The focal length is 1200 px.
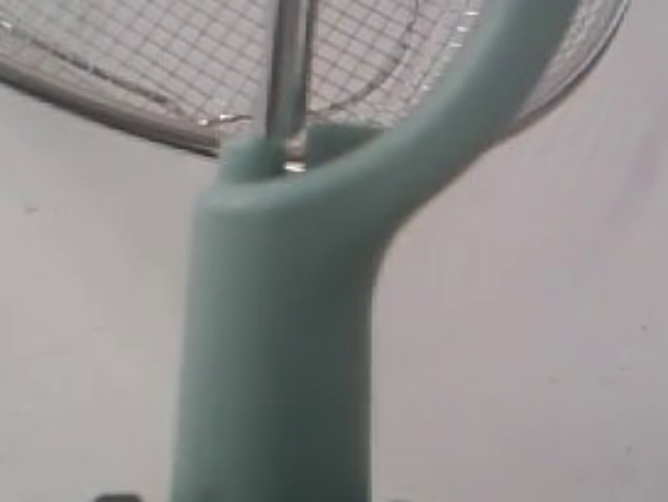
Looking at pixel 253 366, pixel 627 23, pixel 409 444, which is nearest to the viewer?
pixel 253 366

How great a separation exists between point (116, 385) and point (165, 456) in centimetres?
2.3

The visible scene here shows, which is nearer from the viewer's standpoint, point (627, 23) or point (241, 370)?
point (241, 370)

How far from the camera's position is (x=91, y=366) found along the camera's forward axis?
0.32 m

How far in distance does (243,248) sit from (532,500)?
0.799ft

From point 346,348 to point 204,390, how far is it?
13 millimetres

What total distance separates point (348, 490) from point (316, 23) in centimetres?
27.7

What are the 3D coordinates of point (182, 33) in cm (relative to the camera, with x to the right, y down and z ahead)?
(-4.6, -6.6, 36.4)

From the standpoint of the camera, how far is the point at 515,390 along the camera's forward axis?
1.130 feet

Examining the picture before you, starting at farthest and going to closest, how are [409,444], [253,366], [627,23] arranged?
[627,23] > [409,444] > [253,366]

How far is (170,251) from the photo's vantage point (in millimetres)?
338

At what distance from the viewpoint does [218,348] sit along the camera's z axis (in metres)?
0.11

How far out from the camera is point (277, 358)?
10.7 cm

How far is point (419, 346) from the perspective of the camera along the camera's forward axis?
34.3 cm

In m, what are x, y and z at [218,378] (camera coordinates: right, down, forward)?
(-0.010, 0.011, 0.107)

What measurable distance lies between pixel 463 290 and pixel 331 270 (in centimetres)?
24.9

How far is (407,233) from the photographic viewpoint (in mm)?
356

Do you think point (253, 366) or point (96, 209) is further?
point (96, 209)

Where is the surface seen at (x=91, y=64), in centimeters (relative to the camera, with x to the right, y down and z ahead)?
(-7.1, -5.5, 35.3)

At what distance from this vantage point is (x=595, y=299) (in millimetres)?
362

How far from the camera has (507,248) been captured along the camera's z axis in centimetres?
36.3

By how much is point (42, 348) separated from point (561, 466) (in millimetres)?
146

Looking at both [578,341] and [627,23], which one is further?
[627,23]
